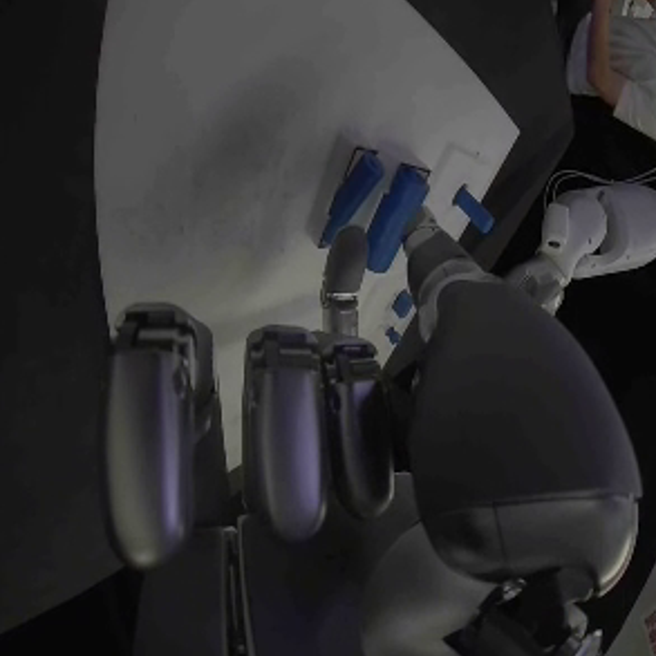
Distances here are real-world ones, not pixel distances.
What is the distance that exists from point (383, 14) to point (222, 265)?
5.09 inches

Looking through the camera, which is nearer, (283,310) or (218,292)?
(218,292)

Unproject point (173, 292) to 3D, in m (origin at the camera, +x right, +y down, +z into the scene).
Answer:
(-0.078, -0.013, 0.142)

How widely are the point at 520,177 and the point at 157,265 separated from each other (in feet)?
1.641

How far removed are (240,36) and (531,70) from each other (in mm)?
299

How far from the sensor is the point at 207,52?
0.086m

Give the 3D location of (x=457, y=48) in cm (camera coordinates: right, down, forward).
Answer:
(7.9, -14.8, 14.9)

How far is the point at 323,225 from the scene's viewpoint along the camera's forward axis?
184 millimetres

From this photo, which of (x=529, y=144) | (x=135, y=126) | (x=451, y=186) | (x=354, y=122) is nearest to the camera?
(x=135, y=126)

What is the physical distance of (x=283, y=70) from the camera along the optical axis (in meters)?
0.107

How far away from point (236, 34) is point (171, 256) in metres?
0.080

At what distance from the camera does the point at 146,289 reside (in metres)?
0.131

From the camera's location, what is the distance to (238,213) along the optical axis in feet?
0.462

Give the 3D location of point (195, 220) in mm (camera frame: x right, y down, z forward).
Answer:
(-60, -37, 127)

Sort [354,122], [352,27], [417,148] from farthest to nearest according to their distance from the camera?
[417,148]
[354,122]
[352,27]

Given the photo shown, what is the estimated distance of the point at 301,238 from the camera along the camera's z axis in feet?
0.591

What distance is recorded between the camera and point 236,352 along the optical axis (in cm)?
19.5

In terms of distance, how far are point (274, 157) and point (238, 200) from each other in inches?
0.91

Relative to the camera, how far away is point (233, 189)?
130 millimetres

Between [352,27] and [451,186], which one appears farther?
[451,186]

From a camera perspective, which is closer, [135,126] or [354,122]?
[135,126]

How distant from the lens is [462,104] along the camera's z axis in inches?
7.42

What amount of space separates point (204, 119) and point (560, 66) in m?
0.412
